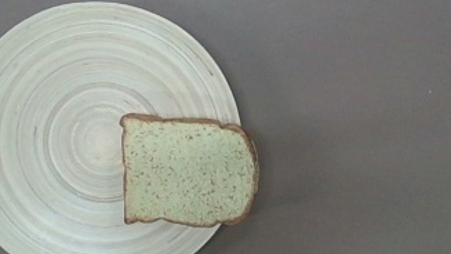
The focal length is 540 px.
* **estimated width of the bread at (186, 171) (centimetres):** 14.3
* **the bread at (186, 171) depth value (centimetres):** 54.3
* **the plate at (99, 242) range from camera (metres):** 0.579
